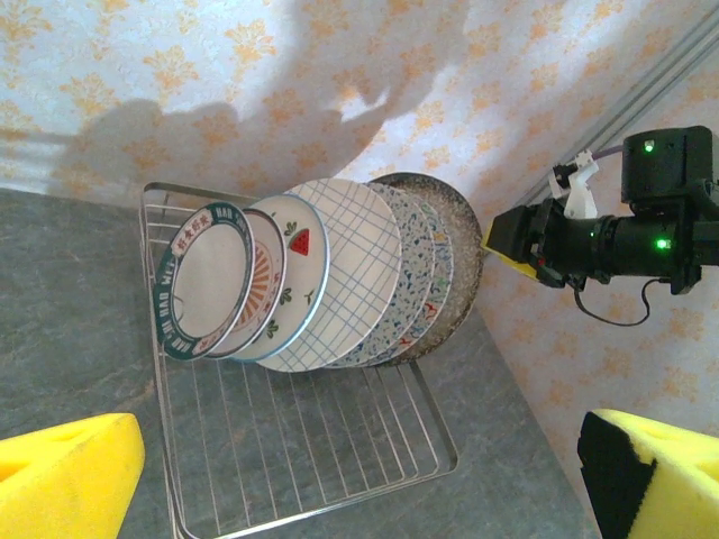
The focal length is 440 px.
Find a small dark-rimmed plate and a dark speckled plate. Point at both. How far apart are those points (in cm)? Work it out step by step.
Small dark-rimmed plate: pixel (203, 277), depth ≈ 50.2 cm
Dark speckled plate: pixel (440, 195), depth ≈ 57.3 cm
Difference in the image plane ≈ 30.2 cm
Depth difference = 57.3 − 50.2 = 7.1 cm
Straight-line distance = √(difference in the image plane² + depth difference²) = √(30.2² + 7.1²) = 31.0 cm
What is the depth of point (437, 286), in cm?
51.4
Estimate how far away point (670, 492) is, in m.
0.067
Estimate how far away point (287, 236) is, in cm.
53.1
